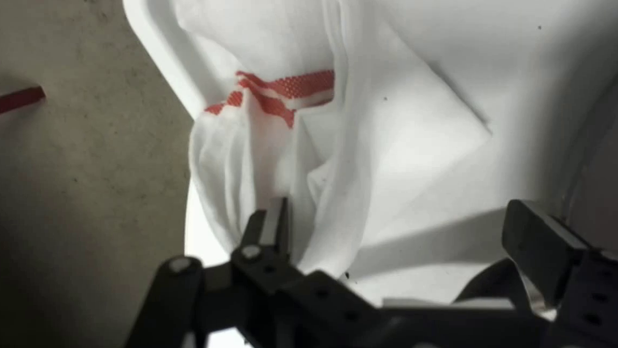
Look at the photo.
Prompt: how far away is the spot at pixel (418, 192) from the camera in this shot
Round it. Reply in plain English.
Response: Around 10 inches.

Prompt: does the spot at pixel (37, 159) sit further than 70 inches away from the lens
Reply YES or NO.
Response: NO

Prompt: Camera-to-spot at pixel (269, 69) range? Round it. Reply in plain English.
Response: Roughly 9 inches.

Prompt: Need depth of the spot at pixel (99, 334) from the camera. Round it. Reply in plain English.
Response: Estimated at 63 inches.

